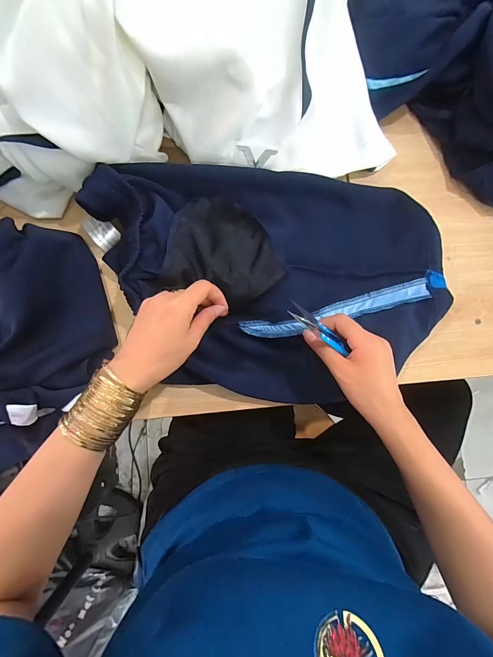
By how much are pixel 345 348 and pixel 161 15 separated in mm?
343

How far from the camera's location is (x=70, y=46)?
253mm

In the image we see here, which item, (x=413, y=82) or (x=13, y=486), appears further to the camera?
(x=413, y=82)

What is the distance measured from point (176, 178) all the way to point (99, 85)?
0.115m

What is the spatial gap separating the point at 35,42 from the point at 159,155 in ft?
0.450

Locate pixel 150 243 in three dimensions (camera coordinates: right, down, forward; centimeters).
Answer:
(-10.6, -9.3, 32.5)

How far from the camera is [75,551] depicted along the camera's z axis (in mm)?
982

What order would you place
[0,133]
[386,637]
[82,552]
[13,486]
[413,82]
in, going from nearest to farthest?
[386,637] < [13,486] < [0,133] < [413,82] < [82,552]

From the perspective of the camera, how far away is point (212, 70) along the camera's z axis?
0.279m

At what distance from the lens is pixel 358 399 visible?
291 millimetres

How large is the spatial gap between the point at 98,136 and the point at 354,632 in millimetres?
438

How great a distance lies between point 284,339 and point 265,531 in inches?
7.69

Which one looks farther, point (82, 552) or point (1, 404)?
point (82, 552)

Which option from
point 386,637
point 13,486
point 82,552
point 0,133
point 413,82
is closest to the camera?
point 386,637

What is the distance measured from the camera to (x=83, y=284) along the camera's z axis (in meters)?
0.359

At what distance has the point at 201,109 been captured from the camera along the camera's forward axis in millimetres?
311

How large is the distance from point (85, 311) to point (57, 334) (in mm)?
40

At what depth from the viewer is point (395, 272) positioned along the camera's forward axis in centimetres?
38.3

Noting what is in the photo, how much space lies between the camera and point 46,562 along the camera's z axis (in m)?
0.255

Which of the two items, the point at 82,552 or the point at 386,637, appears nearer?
the point at 386,637

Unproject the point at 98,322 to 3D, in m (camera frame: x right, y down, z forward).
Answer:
(-0.189, -0.008, 0.375)

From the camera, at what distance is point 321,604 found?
0.173m

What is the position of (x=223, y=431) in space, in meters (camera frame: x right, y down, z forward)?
(-0.031, 0.138, 0.393)
